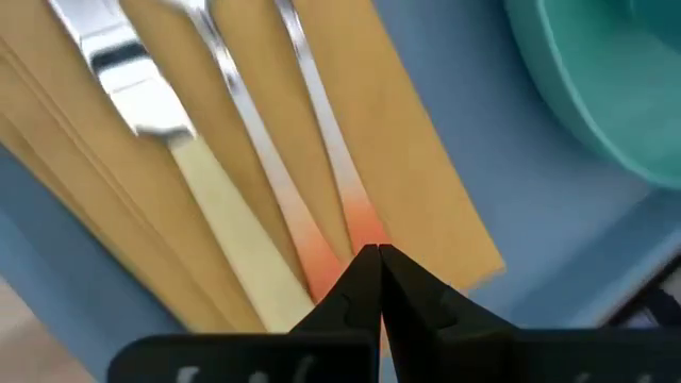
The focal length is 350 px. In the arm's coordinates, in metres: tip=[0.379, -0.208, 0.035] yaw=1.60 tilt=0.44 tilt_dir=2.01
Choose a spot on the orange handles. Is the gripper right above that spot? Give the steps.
Orange handles: pixel (356, 225)
Spot straight below the gripper: (339, 232)
Offset right in the picture ~ 0.007 m
Offset up in the picture ~ 0.002 m
Picture right, in the arm's axes = (cos(yaw), sin(yaw)) = (cos(1.60), sin(1.60)) = (-0.029, 1.000)
Picture up, in the arm's axes = (-sin(yaw), cos(yaw)) = (-1.000, -0.029)
Move = offset right * picture right + offset up * picture up = 0.007 * (-0.029, 1.000) + 0.002 * (-1.000, -0.029) = (-0.002, 0.007) m
Target = tip + move = (0.379, -0.208) + (-0.002, 0.007) = (0.377, -0.201) m
Distance to move = sqrt((-0.002)**2 + 0.007**2) = 0.007 m
Lined up (within 0.02 m)? 0.007 < 0.02, so yes
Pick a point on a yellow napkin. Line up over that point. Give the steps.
Yellow napkin: pixel (415, 139)
Spot straight below the gripper: (339, 232)
Offset right in the picture ~ 0.035 m
Offset up in the picture ~ 0.035 m
Picture right, in the arm's axes = (cos(yaw), sin(yaw)) = (cos(1.60), sin(1.60)) = (-0.029, 1.000)
Picture up, in the arm's axes = (-sin(yaw), cos(yaw)) = (-1.000, -0.029)
Move = offset right * picture right + offset up * picture up = 0.035 * (-0.029, 1.000) + 0.035 * (-1.000, -0.029) = (-0.036, 0.034) m
Target = tip + move = (0.379, -0.208) + (-0.036, 0.034) = (0.343, -0.174) m
Distance to move = sqrt((-0.036)**2 + 0.034**2) = 0.050 m
Lined up before the move (within 0.02 m)? 0.050 >= 0.02, so no
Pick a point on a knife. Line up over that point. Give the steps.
Knife: pixel (139, 85)
Spot straight below the gripper: (339, 232)
Offset right in the picture ~ -0.064 m
Offset up in the picture ~ 0.053 m
Picture right, in the arm's axes = (cos(yaw), sin(yaw)) = (cos(1.60), sin(1.60)) = (-0.029, 1.000)
Picture up, in the arm's axes = (-sin(yaw), cos(yaw)) = (-1.000, -0.029)
Move = offset right * picture right + offset up * picture up = -0.064 * (-0.029, 1.000) + 0.053 * (-1.000, -0.029) = (-0.051, -0.066) m
Target = tip + move = (0.379, -0.208) + (-0.051, -0.066) = (0.328, -0.274) m
Distance to move = sqrt((-0.051)**2 + (-0.066)**2) = 0.083 m
Lined up before the move (within 0.02 m)? 0.083 >= 0.02, so no
